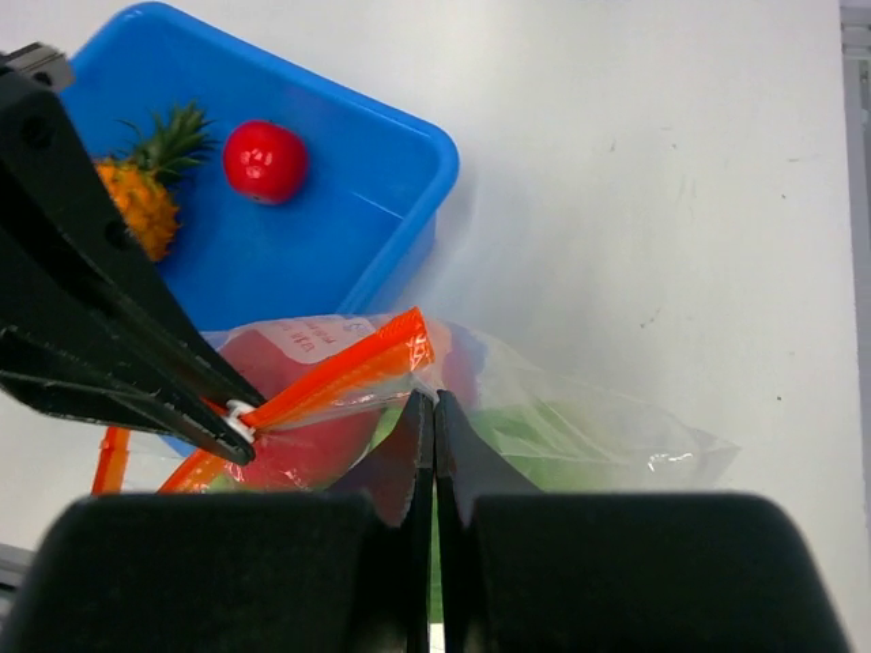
1. What's the distance to the red fruit located at (264, 155) from the camera position? I need it in inches.
19.8 inches.
2. What's the actual width across the red fruit located at (264, 155)? I need it in inches.
3.1 inches.
